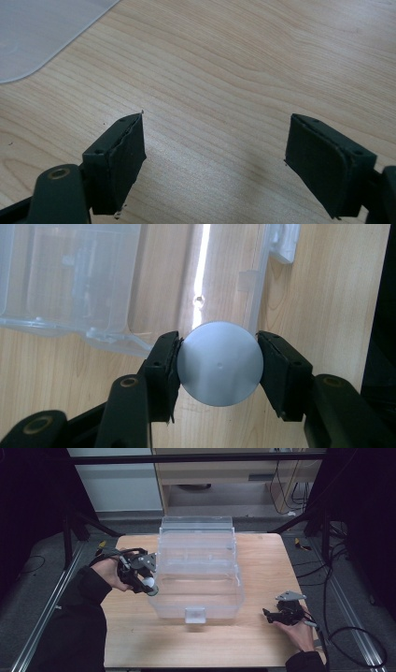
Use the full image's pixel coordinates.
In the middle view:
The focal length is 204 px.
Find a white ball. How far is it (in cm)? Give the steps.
Pixel: (219, 362)
Edges: (219, 321), (219, 406)
Size in the image = 406 - 321 = 85 px
True size ≈ 3.8 cm
Distance = focal length · true size / size in the image = 204 · 3.8 / 85 = 9.1 cm
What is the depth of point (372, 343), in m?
0.347
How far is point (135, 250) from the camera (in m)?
0.309
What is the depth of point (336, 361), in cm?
26.9
